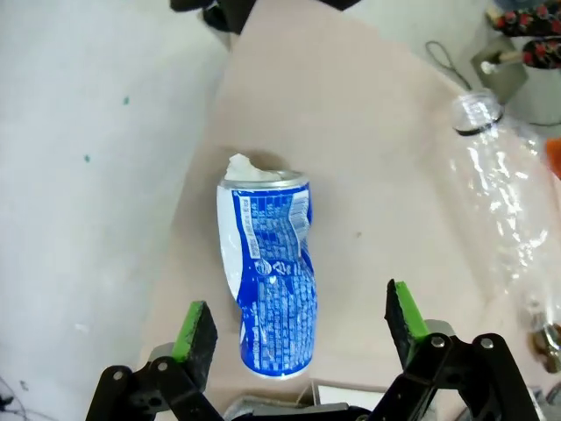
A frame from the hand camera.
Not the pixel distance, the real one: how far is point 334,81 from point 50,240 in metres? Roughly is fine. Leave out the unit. 1.26
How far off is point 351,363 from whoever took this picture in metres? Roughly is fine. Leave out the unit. 0.27
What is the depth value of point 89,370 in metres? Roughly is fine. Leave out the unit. 1.18
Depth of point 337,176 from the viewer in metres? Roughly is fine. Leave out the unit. 0.22
